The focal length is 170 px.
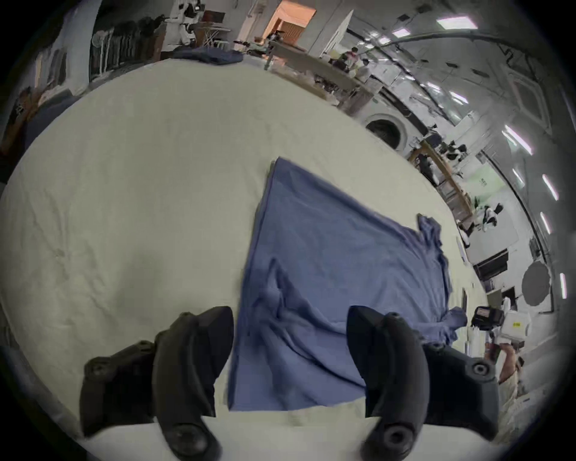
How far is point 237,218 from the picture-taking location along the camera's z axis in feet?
0.656

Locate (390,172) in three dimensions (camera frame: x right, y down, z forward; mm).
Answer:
(380, -218, 543)

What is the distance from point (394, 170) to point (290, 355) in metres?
0.725

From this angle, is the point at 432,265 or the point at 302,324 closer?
the point at 302,324

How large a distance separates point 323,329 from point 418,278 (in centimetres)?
30.3

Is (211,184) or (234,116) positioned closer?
(211,184)

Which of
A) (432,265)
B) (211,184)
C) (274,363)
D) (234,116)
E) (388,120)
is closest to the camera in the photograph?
(274,363)

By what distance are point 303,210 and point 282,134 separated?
194 mm

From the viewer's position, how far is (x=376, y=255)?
0.932 ft

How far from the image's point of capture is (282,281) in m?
0.190

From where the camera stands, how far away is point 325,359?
0.558ft

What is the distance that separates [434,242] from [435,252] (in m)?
0.035

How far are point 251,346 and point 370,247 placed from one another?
0.246 metres

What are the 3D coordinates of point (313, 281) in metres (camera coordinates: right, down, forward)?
(0.032, 0.064, 0.209)

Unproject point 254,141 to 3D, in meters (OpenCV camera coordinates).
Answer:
(-0.060, -0.160, 0.276)

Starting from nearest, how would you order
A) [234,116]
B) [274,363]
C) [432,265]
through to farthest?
[274,363] → [234,116] → [432,265]

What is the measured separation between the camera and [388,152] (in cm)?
69.9

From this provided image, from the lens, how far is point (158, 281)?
13.2cm

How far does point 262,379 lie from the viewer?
134mm

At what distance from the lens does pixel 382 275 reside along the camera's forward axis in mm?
272

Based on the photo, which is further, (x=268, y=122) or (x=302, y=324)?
(x=268, y=122)

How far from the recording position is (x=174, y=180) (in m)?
0.179

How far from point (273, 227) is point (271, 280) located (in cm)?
6.6
